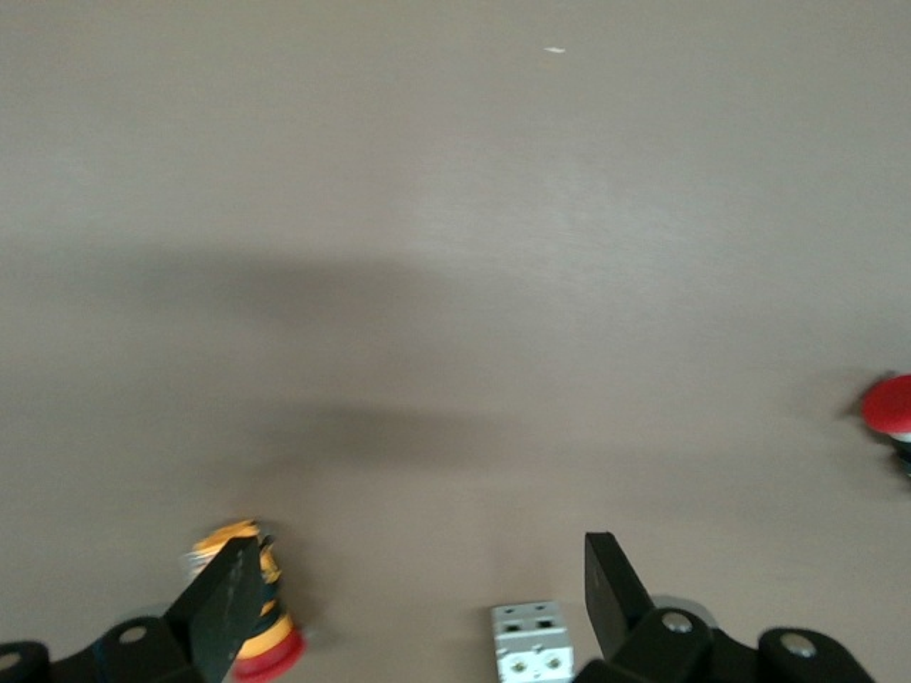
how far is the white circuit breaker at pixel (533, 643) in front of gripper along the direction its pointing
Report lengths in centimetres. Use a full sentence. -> Measured along the approach axis, the fingertips are short of the white circuit breaker at pixel (533, 643) by 10 centimetres.
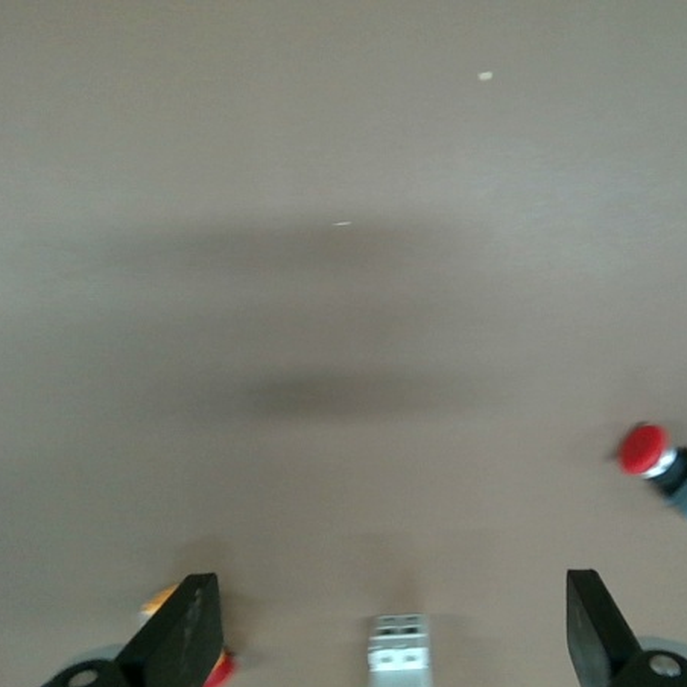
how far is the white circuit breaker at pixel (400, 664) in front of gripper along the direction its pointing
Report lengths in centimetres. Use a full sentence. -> Measured along the approach axis, the fingertips are short of the white circuit breaker at pixel (400, 664) by 22 centimetres.
